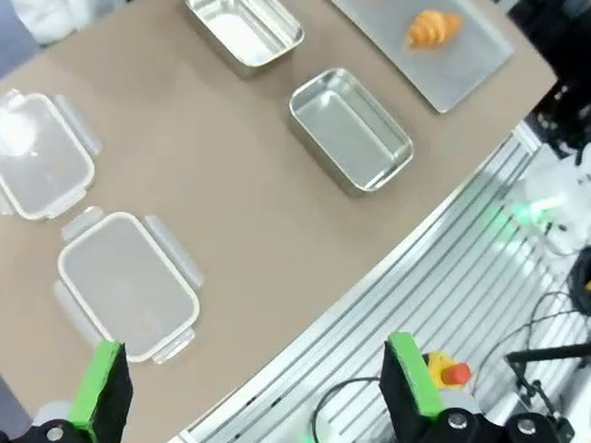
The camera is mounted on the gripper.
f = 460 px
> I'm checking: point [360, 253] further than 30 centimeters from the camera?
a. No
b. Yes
b
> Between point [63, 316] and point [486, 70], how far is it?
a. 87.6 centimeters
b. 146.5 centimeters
a
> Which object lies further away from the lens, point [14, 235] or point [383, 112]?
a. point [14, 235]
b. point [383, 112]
b
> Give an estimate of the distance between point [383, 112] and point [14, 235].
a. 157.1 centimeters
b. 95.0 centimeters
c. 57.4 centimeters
c
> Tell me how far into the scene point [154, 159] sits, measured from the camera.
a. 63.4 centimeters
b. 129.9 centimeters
a
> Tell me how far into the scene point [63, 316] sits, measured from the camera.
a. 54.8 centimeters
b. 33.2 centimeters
a
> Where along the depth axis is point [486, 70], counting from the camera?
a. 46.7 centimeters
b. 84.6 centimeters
b
